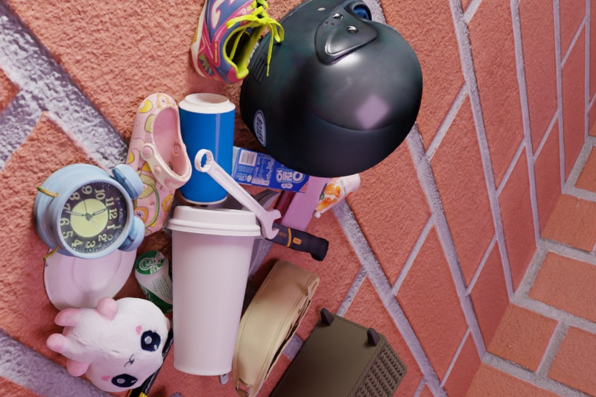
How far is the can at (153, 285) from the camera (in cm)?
100.2
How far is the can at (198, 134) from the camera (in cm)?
97.7
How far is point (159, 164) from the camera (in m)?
0.88
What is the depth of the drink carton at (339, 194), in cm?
136.7
